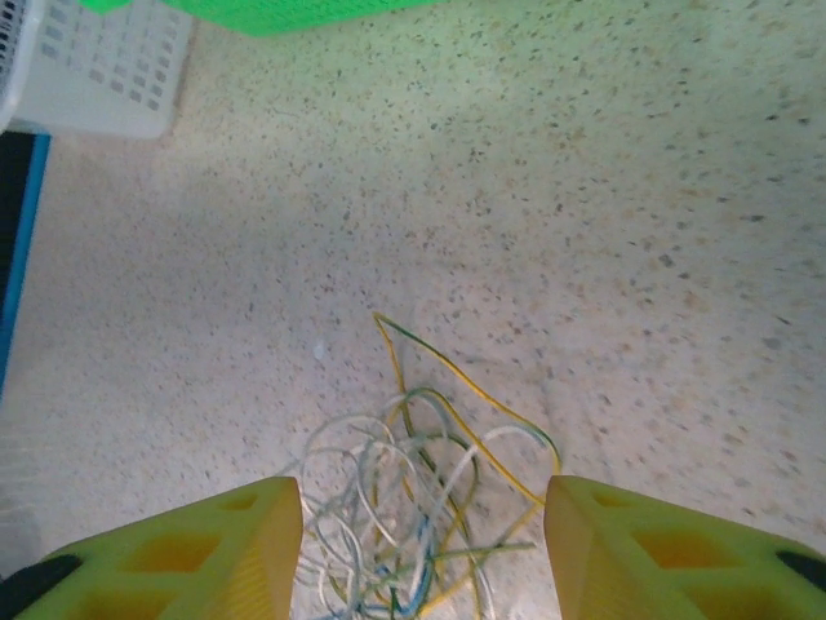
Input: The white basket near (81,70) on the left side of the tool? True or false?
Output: true
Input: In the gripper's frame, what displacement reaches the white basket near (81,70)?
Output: left 20.5cm, up 7.1cm, forward 27.0cm
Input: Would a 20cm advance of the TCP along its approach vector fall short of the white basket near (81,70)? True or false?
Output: true
